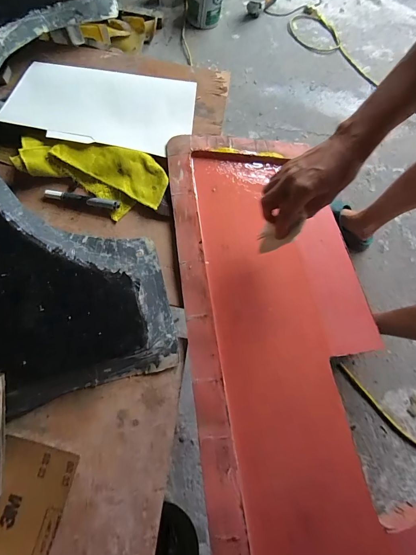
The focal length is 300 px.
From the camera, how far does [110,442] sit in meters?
0.434

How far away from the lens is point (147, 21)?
3.843 feet

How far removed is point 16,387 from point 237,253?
372 millimetres

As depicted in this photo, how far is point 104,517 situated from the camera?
41.6 centimetres

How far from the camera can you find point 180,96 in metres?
0.594

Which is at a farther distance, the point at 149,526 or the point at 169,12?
the point at 169,12

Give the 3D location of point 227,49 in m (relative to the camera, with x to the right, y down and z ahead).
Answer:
(0.092, -1.082, 1.235)

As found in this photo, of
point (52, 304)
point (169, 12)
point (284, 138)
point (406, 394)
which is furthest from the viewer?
point (169, 12)

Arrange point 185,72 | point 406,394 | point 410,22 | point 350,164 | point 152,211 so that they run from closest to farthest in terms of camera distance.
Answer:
1. point 350,164
2. point 152,211
3. point 185,72
4. point 406,394
5. point 410,22

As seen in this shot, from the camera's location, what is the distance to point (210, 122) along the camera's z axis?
58.0cm

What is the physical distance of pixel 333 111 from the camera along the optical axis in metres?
1.225

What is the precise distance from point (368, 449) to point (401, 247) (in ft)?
2.037

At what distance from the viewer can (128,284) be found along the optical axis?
17.61 inches

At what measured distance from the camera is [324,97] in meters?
1.248

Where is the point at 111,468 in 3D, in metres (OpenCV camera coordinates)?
(-0.129, 0.234, 0.429)

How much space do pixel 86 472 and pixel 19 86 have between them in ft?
2.229

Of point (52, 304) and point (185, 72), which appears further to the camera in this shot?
point (185, 72)

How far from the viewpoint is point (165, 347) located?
17.78 inches

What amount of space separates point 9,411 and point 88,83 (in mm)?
591

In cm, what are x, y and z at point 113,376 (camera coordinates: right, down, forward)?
(-13.8, 13.0, 44.6)

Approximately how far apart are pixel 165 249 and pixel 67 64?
1.623 feet

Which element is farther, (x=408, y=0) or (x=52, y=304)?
(x=408, y=0)

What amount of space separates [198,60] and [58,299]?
1.289m
